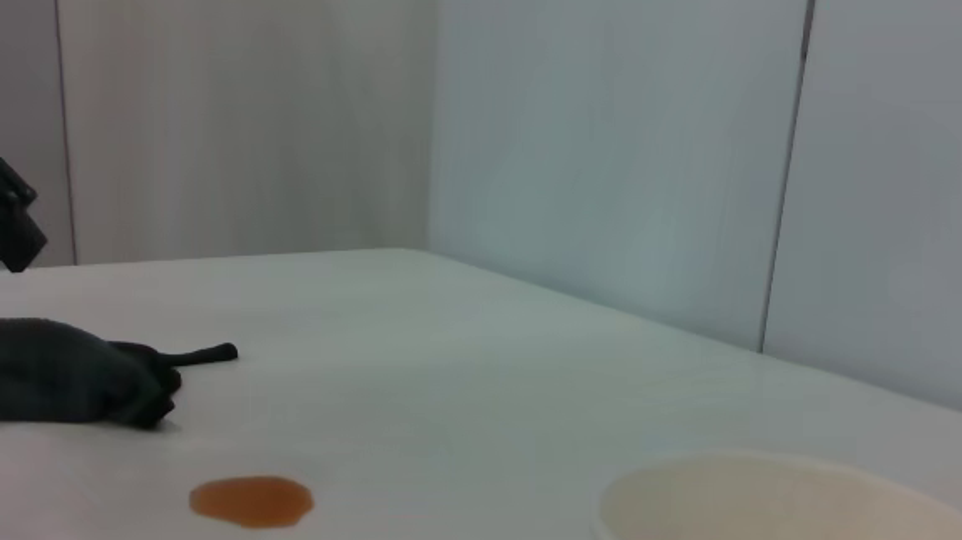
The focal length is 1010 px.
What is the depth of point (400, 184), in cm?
110.1
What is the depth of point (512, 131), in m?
0.798
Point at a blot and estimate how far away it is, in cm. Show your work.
Pixel: (255, 502)
Edges: (189, 502), (313, 502)
Size in the image = 313 − 189 = 124 px
Physical size ≈ 4.3 cm
Distance from the camera = focal length × physical size ÷ size in the image = 1010 × 4.3 ÷ 124 = 35.0 cm
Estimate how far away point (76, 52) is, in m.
1.638
